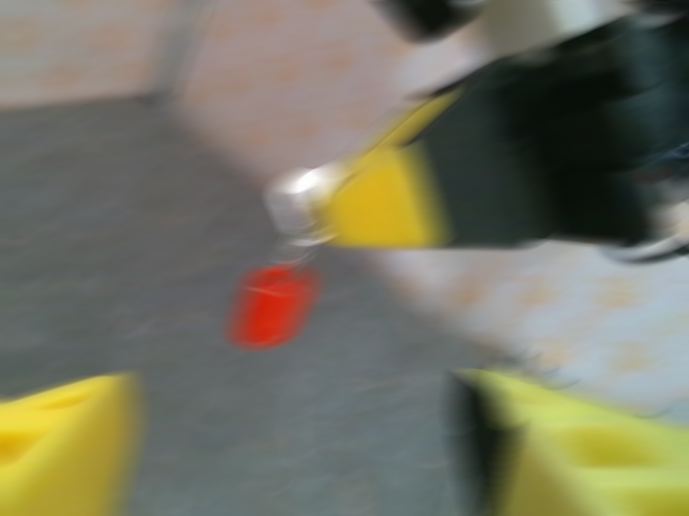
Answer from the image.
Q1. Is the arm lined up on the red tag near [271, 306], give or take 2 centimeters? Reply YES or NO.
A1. NO.

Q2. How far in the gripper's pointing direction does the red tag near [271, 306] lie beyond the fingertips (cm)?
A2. Around 7.4 centimeters.

